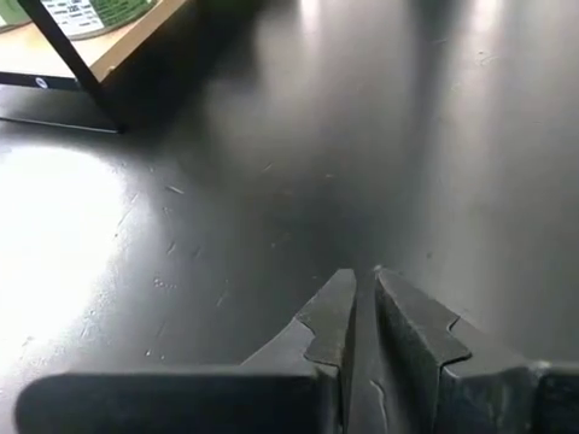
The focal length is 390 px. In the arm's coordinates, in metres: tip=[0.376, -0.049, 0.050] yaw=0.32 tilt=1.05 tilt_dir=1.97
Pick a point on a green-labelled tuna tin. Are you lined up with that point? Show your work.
Green-labelled tuna tin: pixel (87, 18)
Going straight down, the gripper lands at: (379, 361)
Error right in the picture ≈ -0.174 m
Error up in the picture ≈ 0.210 m
Picture right, in the arm's axes = (cos(yaw), sin(yaw)) = (cos(0.32), sin(0.32)) = (0.949, 0.315)
Picture up, in the arm's axes = (-sin(yaw), cos(yaw)) = (-0.315, 0.949)
Move = error right × picture right + error up × picture up = -0.174 × (0.949, 0.315) + 0.210 × (-0.315, 0.949) = (-0.231, 0.144) m
Target = tip + move = (0.376, -0.049) + (-0.231, 0.144) = (0.145, 0.095) m
Length of the move = √((-0.231)² + 0.144²) = 0.272 m
Lined up (within 0.02 m)? 0.272 ≥ 0.02, so no
